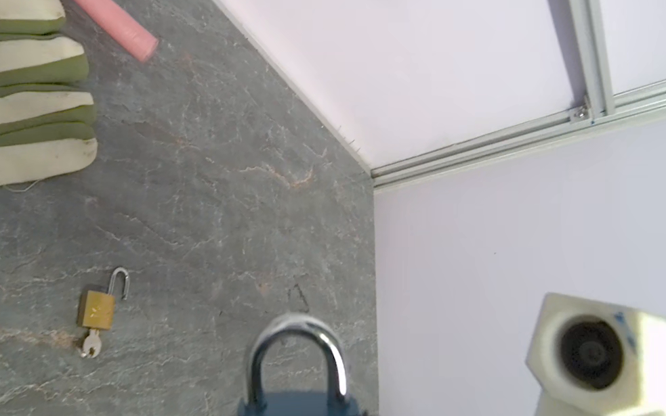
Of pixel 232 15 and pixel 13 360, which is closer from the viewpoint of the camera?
pixel 13 360

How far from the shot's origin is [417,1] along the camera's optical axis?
61.8cm

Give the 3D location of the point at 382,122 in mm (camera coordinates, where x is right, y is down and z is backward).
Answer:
(85, -144, -819)

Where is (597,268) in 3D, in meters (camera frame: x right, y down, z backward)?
(0.382, 0.081, -0.714)

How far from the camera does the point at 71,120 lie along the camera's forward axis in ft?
1.103

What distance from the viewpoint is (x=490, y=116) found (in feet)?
2.674

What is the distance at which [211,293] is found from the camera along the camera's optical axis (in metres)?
0.452

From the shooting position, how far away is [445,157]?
34.56 inches

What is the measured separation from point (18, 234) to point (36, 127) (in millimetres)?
73

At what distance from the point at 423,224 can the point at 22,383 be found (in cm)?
68.0

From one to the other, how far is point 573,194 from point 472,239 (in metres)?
0.166

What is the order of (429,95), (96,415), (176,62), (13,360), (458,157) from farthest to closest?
(458,157) → (429,95) → (176,62) → (96,415) → (13,360)

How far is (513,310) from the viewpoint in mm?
738

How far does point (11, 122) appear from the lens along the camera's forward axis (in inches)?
11.71

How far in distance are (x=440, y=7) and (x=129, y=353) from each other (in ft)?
1.799

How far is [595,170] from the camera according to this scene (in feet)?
2.535

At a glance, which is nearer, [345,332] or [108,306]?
[108,306]

